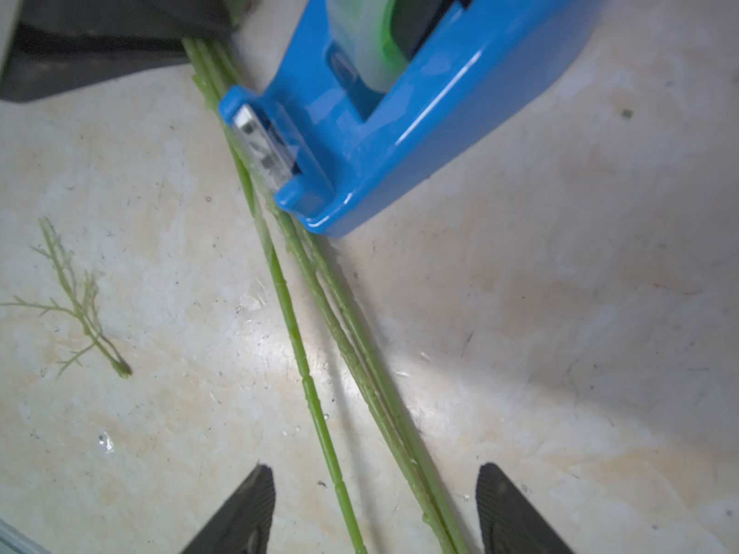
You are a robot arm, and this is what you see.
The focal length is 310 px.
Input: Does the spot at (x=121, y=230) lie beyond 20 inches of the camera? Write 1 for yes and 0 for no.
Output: 0
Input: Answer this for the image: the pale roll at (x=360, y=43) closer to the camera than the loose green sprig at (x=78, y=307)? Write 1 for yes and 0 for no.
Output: 1
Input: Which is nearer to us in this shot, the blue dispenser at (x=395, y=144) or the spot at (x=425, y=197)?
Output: The blue dispenser at (x=395, y=144), by the look of it.
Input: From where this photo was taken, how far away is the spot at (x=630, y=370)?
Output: Roughly 0.115 meters from the viewpoint.
